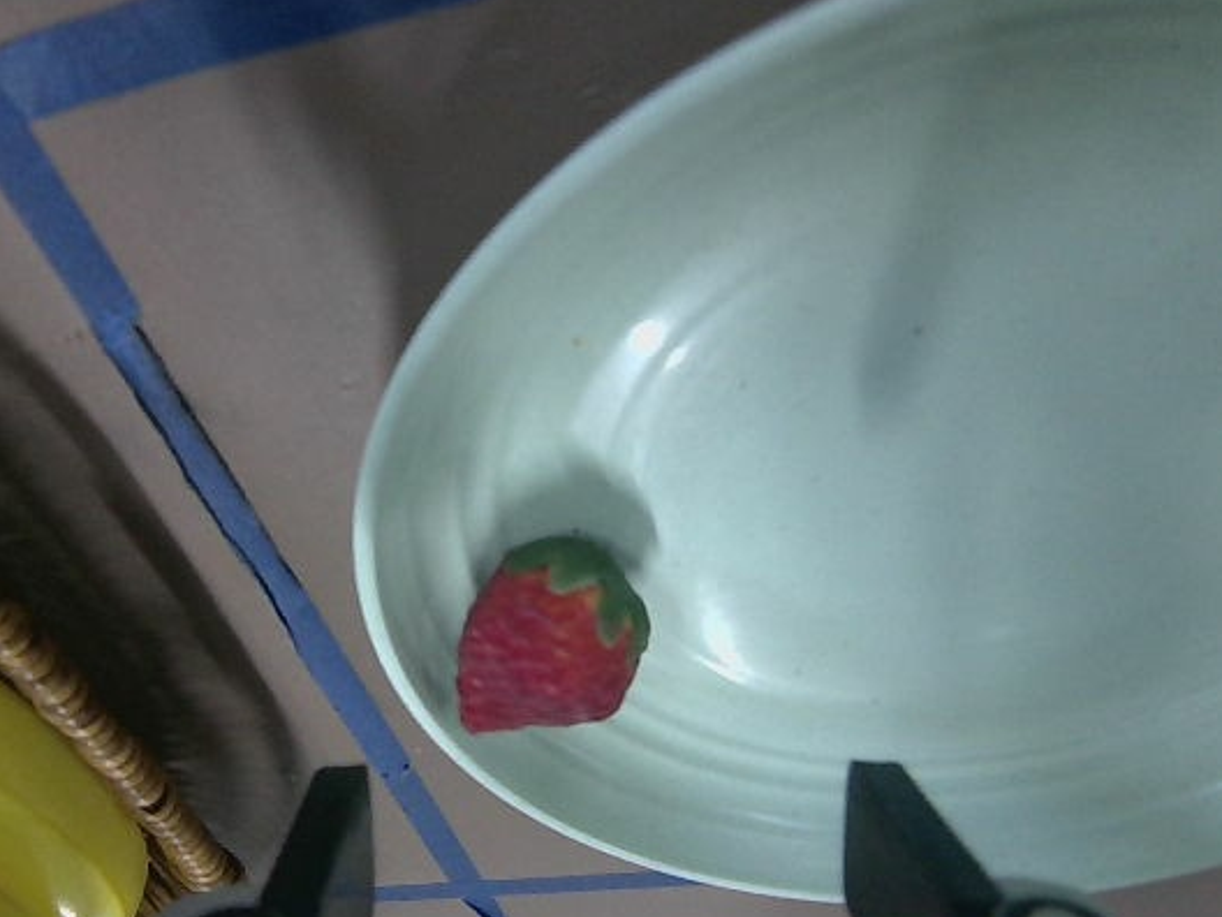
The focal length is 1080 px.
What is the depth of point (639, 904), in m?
0.306
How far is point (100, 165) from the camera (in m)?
0.146
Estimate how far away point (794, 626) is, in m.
0.198
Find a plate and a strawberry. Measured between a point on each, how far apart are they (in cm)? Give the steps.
Plate: at (871, 334), depth ~ 15.1 cm
Strawberry: at (551, 644), depth ~ 18.3 cm
Gap in the image plane ~ 6.4 cm
Depth gap = 18.3 - 15.1 = 3.2 cm
Straight-line distance = sqrt(gap in the image plane**2 + depth gap**2) = sqrt(6.4**2 + 3.2**2) = 7.2 cm
